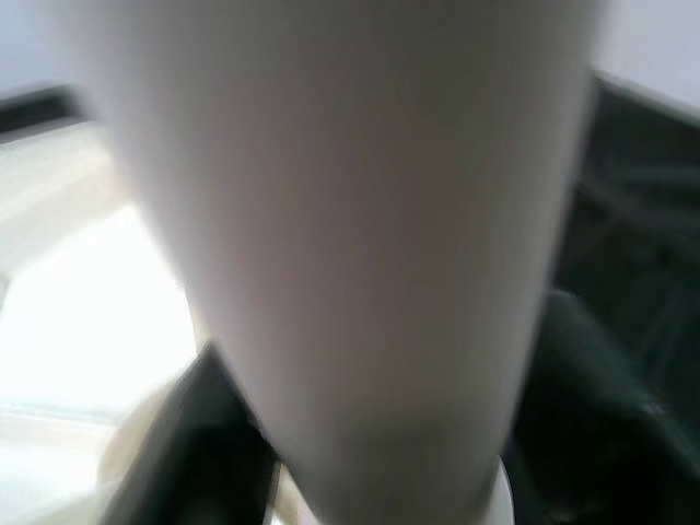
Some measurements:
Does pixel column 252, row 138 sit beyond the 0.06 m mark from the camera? No.
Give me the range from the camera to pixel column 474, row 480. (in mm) About 64 mm.
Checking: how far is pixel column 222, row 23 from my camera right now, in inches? About 1.5 in.
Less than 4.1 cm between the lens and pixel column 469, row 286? No.
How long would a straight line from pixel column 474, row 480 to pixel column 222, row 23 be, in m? About 0.065 m.
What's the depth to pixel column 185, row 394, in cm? About 6.3 cm.
